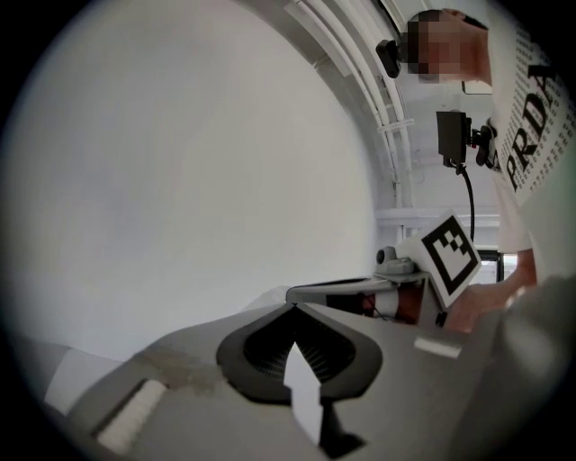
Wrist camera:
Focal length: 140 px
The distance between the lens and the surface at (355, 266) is 118.3 cm.
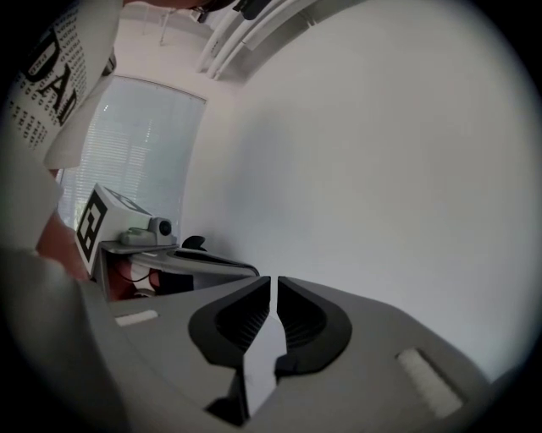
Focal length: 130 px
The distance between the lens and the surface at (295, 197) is 46.7 cm.
